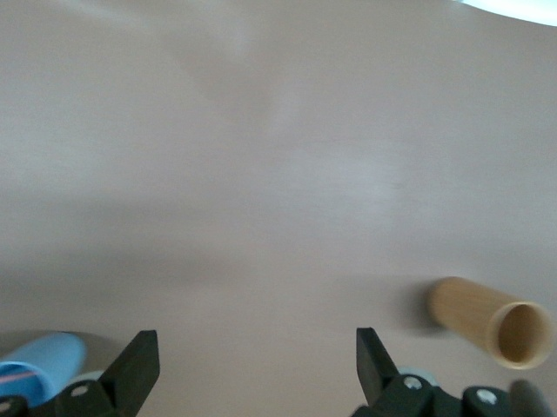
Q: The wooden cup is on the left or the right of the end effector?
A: right
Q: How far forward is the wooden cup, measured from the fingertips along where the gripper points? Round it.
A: 27 cm
